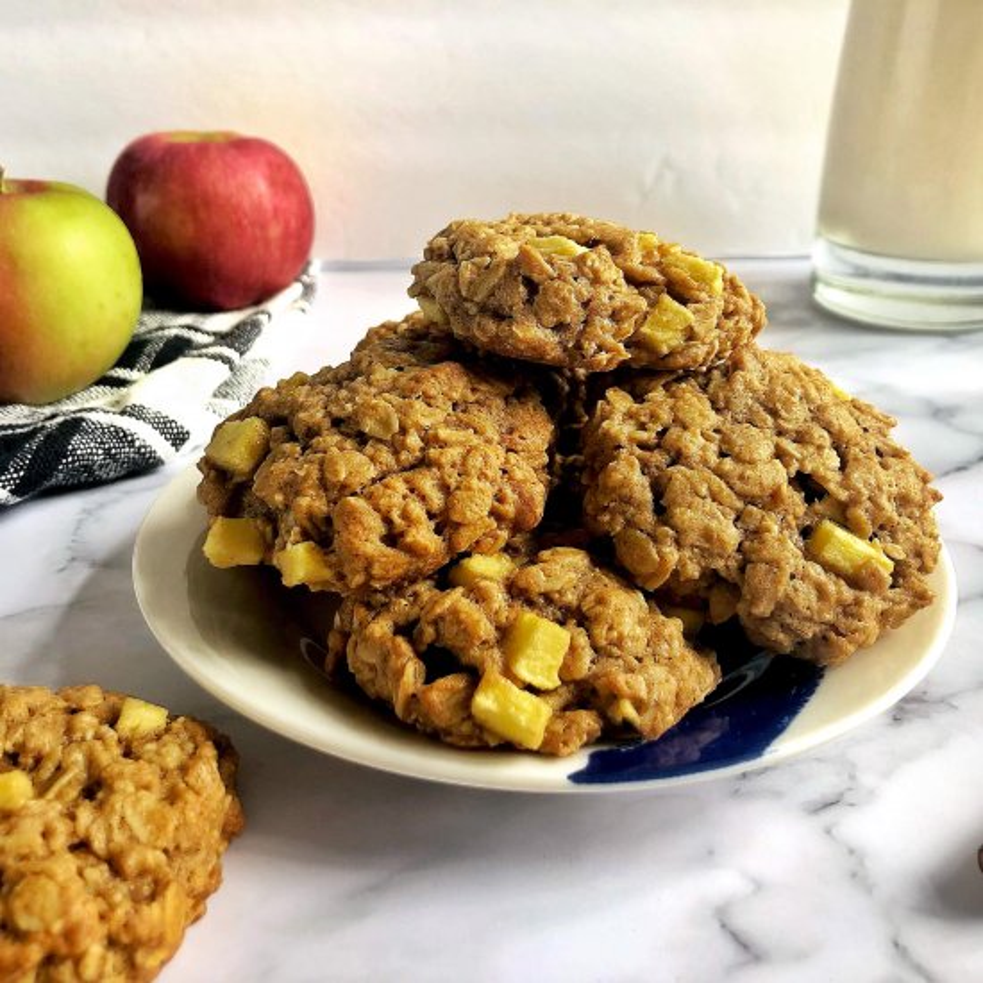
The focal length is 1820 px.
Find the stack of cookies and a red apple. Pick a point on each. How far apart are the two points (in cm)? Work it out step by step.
Stack of cookies: pixel (569, 488), depth ~ 38.1 cm
Red apple: pixel (213, 215), depth ~ 59.6 cm
Difference across the image ~ 14.0 cm
Depth difference = 59.6 - 38.1 = 21.5 cm
Distance = sqrt(difference across the image**2 + depth difference**2) = sqrt(14.0**2 + 21.5**2) = 25.7 cm
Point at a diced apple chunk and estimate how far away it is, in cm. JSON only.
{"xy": [844, 551], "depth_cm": 35.6}
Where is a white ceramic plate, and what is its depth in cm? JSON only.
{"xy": [342, 726], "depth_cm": 33.1}
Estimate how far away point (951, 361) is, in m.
0.577
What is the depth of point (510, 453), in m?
0.362
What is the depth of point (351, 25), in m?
0.613
